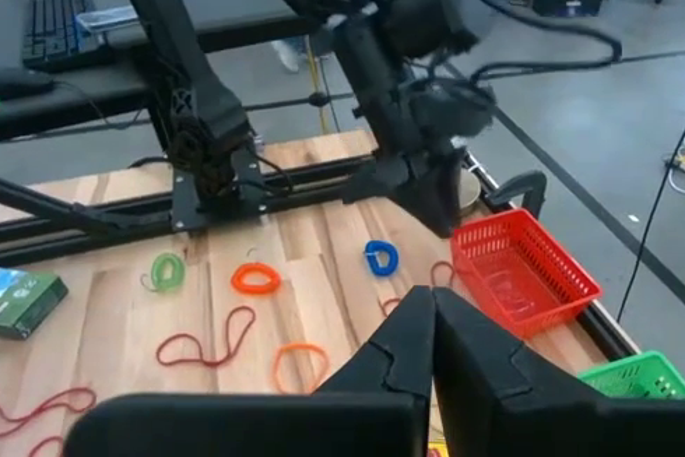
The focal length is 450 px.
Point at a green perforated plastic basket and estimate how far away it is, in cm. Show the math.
Location: (642, 376)
Opposite edges: (580, 374), (680, 374)
Size in pixels = 680 - 580 = 100 px
Actual size: about 8.9 cm
Depth = focal length * actual size / size in pixels = 450 * 8.9 / 100 = 40.0 cm
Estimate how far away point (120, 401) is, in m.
0.034
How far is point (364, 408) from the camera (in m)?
0.035
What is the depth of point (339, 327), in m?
0.497
